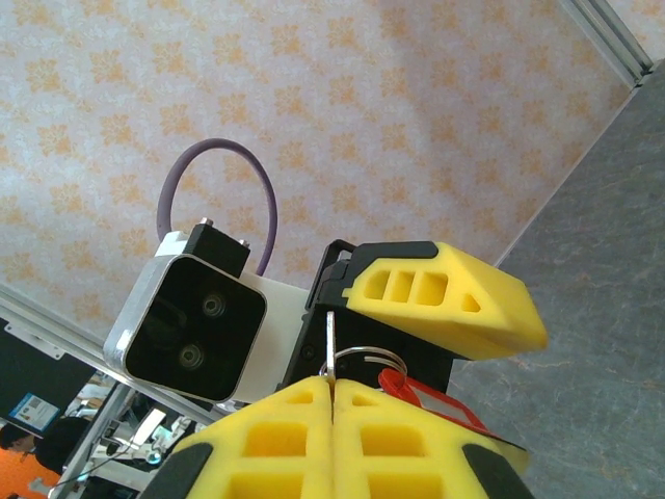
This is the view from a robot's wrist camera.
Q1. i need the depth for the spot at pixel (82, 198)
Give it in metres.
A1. 0.664 m

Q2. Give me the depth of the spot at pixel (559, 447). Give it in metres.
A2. 0.451 m

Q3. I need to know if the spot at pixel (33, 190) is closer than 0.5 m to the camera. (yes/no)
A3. No

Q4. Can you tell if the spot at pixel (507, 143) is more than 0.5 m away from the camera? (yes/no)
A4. Yes

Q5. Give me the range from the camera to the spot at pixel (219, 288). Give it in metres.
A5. 0.149 m

